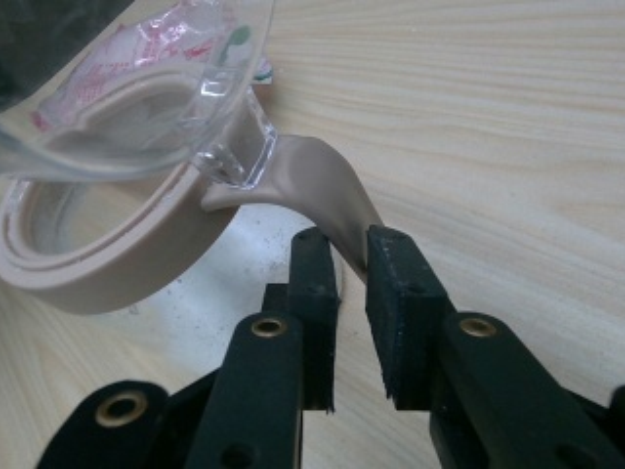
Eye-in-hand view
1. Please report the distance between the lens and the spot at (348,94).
239 millimetres
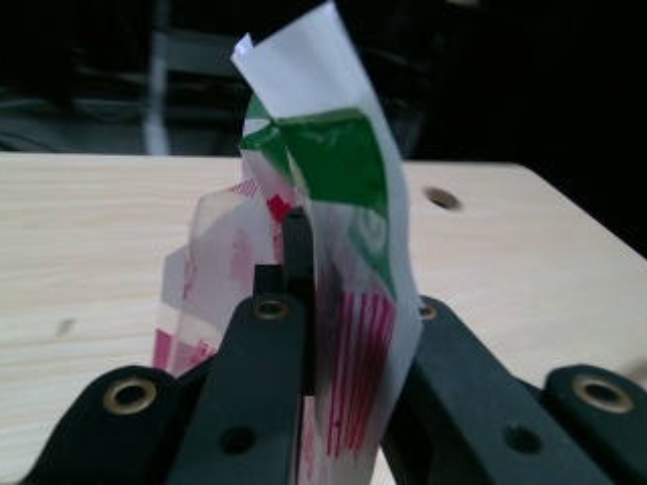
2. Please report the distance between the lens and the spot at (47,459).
47 millimetres
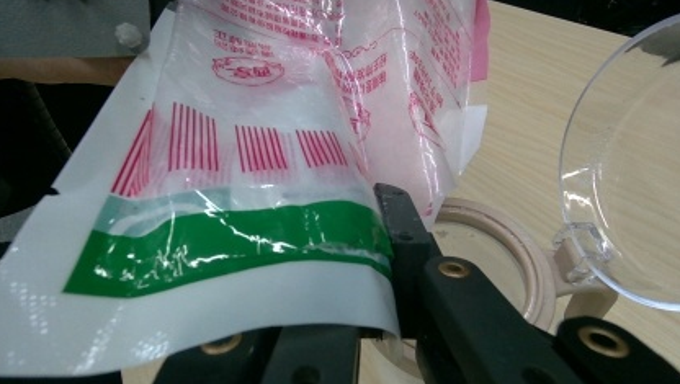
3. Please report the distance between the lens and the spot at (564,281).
136 millimetres
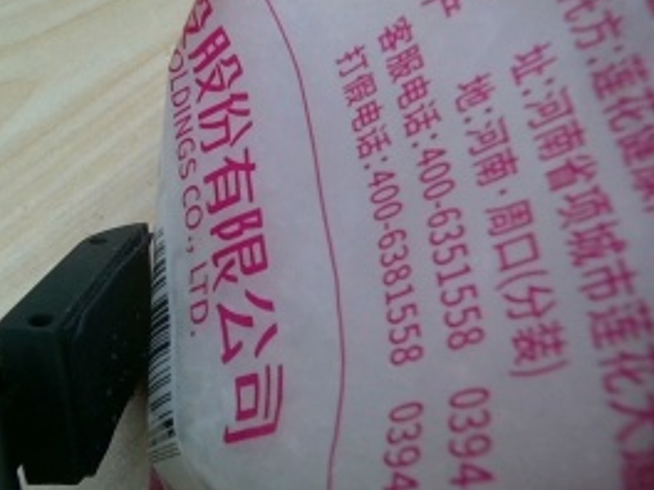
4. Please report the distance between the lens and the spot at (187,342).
73 millimetres
